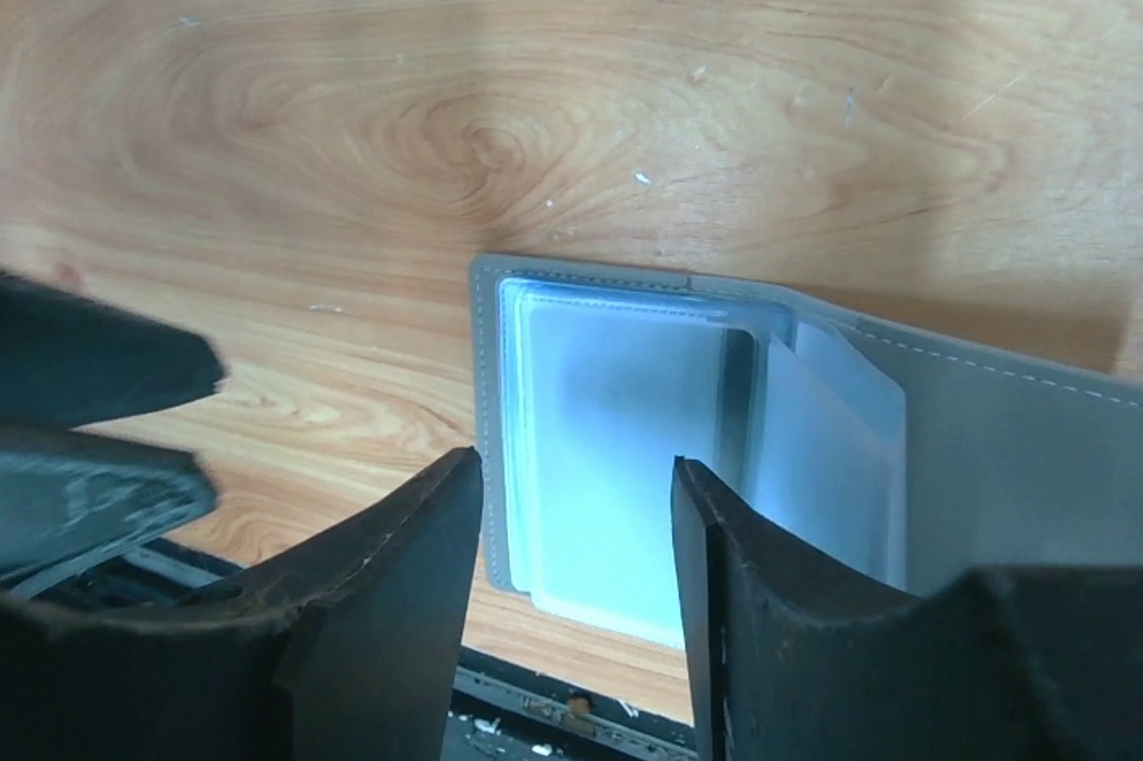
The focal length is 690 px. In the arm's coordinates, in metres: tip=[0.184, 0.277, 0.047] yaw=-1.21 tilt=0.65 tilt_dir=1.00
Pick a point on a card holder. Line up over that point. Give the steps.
Card holder: at (1053, 468)
Spot straight below the gripper: (631, 412)
Offset right in the picture ≈ 0.092 m
Offset up in the picture ≈ 0.001 m
Picture right, in the arm's axes = (cos(yaw), sin(yaw)) = (cos(-1.21), sin(-1.21)) = (0.353, -0.936)
Picture up, in the arm's axes = (-sin(yaw), cos(yaw)) = (0.936, 0.353)
Move = offset right · picture right + offset up · picture up = 0.092 · (0.353, -0.936) + 0.001 · (0.936, 0.353) = (0.033, -0.086) m
Goal = tip + move = (0.184, 0.277) + (0.033, -0.086) = (0.217, 0.191) m
Distance to move = √(0.033² + (-0.086)²) = 0.092 m
Lined up to begin with (within 0.02 m)? 0.092 ≥ 0.02, so no
